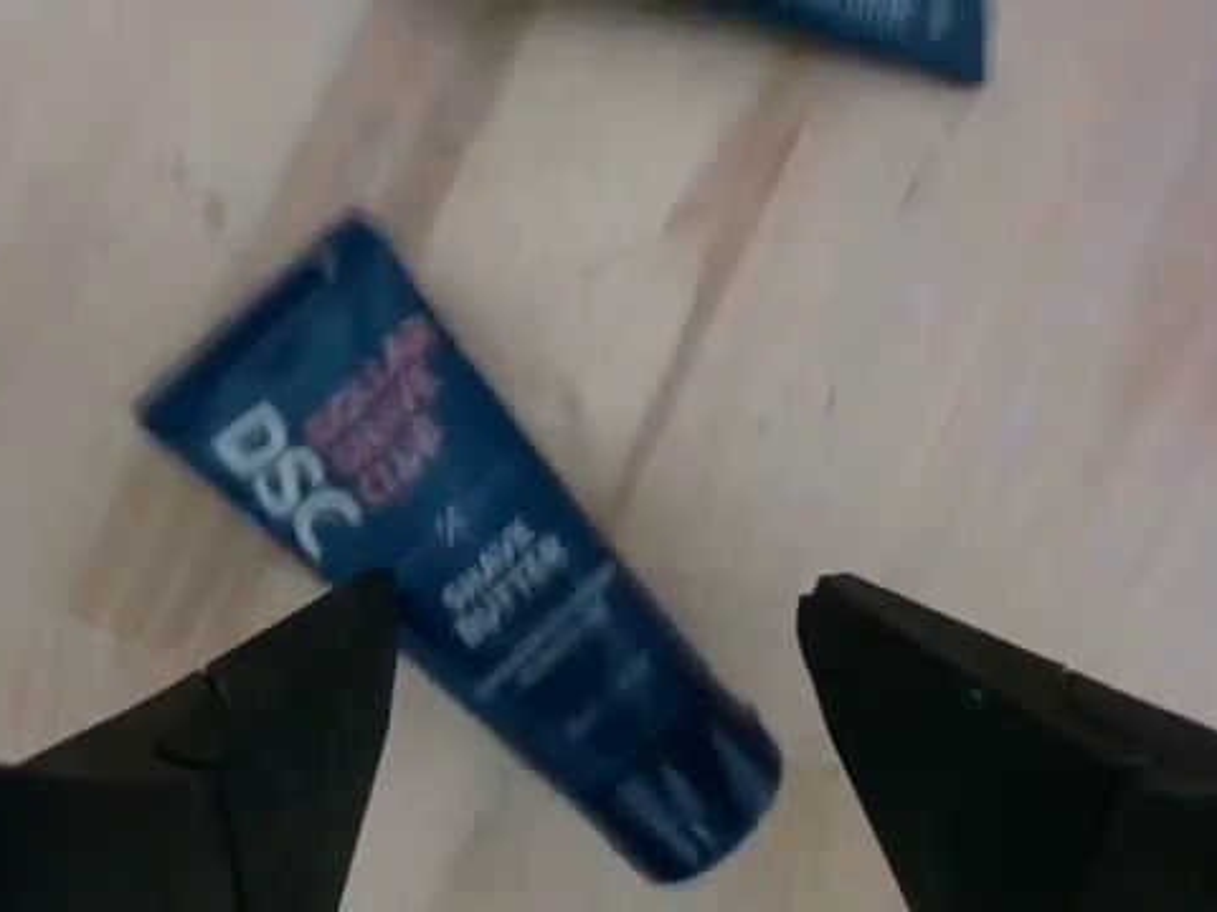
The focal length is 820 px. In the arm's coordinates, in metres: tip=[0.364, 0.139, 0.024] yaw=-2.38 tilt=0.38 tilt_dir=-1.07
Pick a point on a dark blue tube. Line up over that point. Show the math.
Dark blue tube: pixel (462, 571)
Where the gripper would land: (592, 596)
Gap right in the picture ≈ -0.018 m
Gap up in the picture ≈ 0.003 m
Picture right, in the arm's axes = (cos(yaw), sin(yaw)) = (cos(-2.38), sin(-2.38)) = (-0.724, -0.690)
Picture up, in the arm's axes = (-sin(yaw), cos(yaw)) = (0.690, -0.724)
Move = gap right × picture right + gap up × picture up = -0.018 × (-0.724, -0.690) + 0.003 × (0.690, -0.724) = (0.015, 0.010) m
Goal = tip + move = (0.364, 0.139) + (0.015, 0.010) = (0.379, 0.149) m
Distance to move = √(0.015² + 0.010²) = 0.018 m
Lined up before the move (within 0.02 m)? 0.018 < 0.02, so yes
